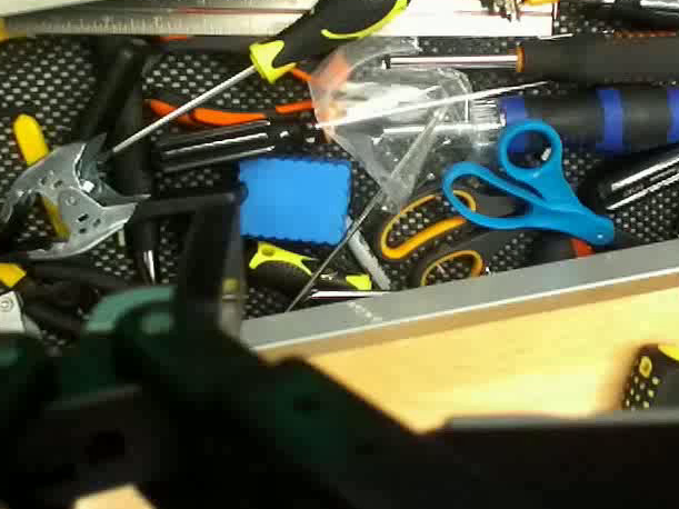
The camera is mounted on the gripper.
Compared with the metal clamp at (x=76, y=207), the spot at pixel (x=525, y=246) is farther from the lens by 3.9 inches.
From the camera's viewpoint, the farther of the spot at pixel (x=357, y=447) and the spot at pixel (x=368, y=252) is the spot at pixel (x=368, y=252).
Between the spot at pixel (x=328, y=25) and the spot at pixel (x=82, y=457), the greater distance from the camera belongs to the spot at pixel (x=328, y=25).
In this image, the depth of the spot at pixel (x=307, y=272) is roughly 20.3 inches.
